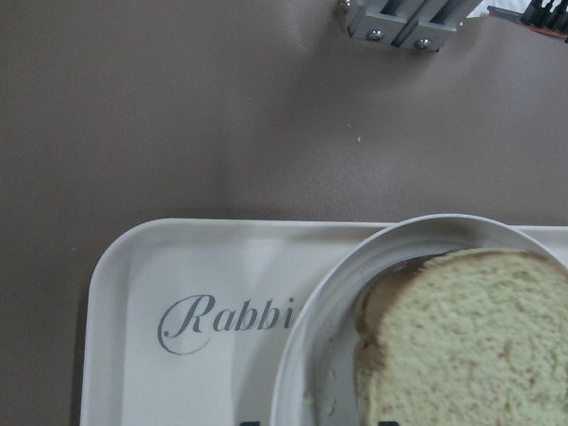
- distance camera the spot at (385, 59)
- about 272 millimeters
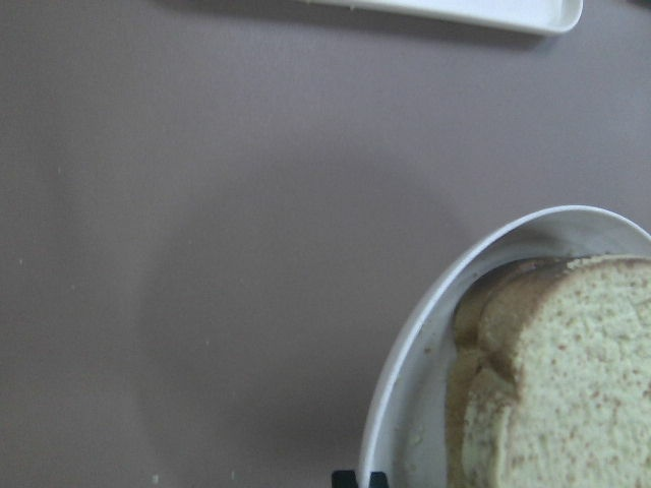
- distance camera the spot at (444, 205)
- about 285 millimeters
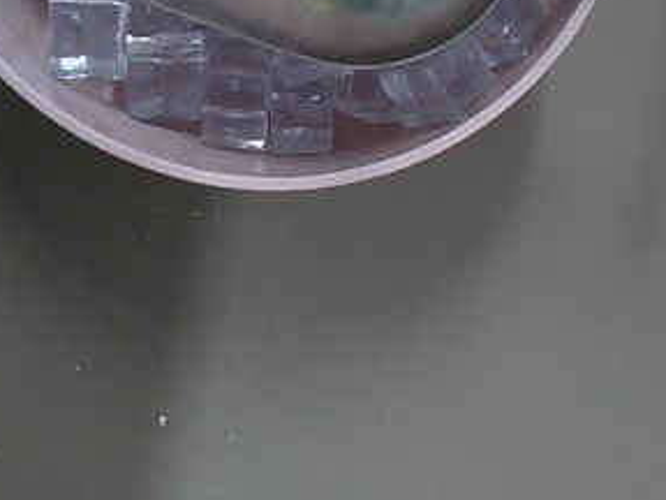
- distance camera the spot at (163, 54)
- about 331 millimeters
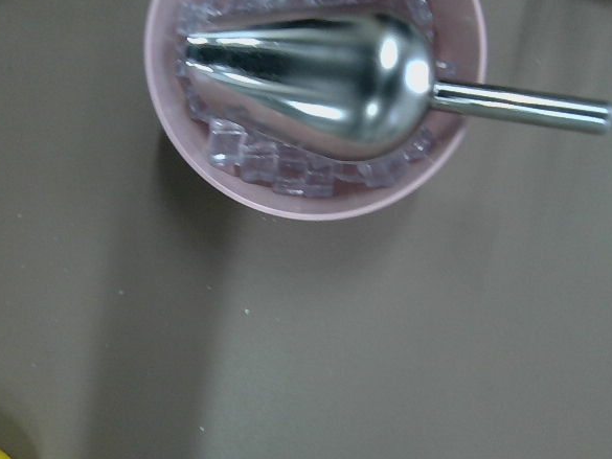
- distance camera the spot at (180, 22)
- about 295 millimeters
